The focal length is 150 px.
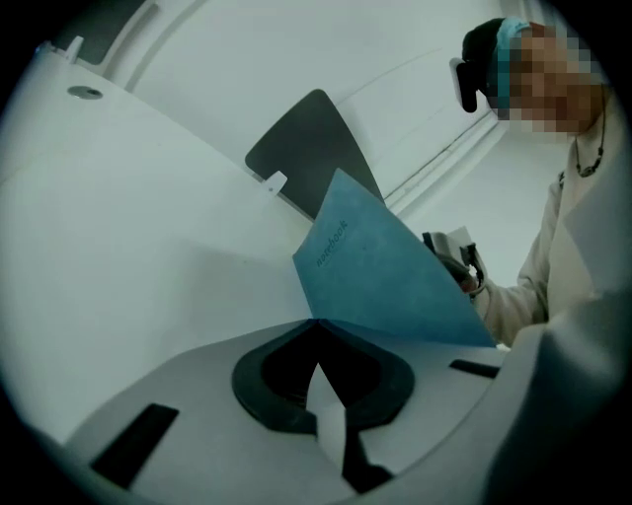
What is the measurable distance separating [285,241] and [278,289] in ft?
0.415

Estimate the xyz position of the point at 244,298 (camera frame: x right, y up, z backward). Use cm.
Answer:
(-7.6, -5.0, -14.7)

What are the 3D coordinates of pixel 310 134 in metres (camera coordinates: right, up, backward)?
(-0.011, 0.282, -0.304)

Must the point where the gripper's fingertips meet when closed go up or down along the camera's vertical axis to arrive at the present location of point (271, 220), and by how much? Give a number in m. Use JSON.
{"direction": "up", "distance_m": 0.120}

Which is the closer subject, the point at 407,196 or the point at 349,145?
the point at 349,145

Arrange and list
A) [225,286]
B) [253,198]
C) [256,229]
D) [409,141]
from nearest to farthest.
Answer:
[225,286]
[256,229]
[253,198]
[409,141]

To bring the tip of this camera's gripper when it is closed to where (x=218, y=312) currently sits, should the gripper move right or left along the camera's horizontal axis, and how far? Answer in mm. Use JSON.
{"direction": "left", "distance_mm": 94}

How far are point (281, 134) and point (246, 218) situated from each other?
221 millimetres

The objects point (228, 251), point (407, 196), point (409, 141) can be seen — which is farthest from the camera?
point (407, 196)

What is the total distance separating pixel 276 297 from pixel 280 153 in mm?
327

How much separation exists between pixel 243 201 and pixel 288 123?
0.208m

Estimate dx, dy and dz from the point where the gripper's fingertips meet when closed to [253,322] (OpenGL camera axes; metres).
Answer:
(-0.071, -0.019, -0.028)

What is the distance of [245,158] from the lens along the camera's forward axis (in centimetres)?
29.8

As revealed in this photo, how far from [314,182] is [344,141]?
0.463 ft

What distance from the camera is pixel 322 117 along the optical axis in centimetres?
27.8

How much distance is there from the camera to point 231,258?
164 mm

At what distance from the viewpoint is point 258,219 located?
265 mm

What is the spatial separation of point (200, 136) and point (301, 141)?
0.239 meters

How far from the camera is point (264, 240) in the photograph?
0.244 metres

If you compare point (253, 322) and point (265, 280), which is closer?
point (253, 322)

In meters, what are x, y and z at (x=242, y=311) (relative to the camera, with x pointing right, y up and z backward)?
(-0.073, -0.060, -0.136)

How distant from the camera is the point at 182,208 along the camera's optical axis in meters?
0.135

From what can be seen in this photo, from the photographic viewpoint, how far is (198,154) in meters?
0.213

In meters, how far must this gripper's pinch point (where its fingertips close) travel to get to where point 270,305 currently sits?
0.088

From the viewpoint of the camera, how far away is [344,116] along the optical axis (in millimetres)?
406

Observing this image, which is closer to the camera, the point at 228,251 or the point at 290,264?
the point at 228,251

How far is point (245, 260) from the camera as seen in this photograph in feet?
0.597
